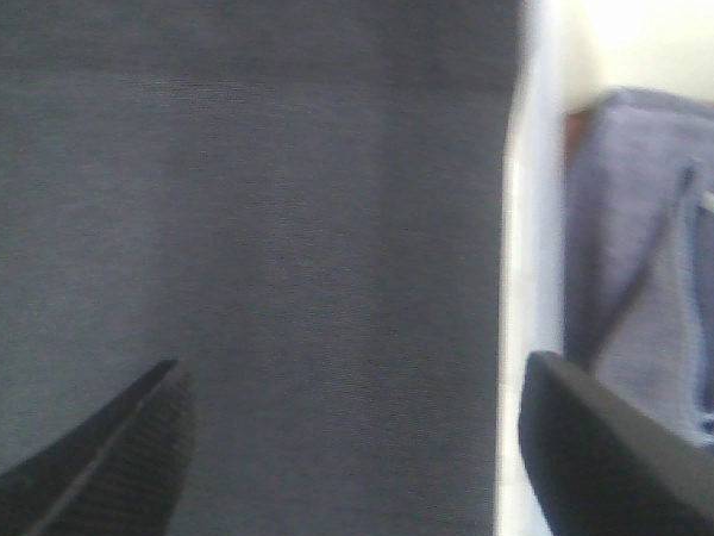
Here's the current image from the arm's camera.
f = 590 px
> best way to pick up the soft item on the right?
pinch a raised fold and lift slowly
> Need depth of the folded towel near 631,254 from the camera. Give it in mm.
~393 mm
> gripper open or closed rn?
open
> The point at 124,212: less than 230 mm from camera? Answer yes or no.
no
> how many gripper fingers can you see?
two
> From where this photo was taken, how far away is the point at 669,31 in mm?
~339 mm
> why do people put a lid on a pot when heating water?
keeps heat in, so it boils faster
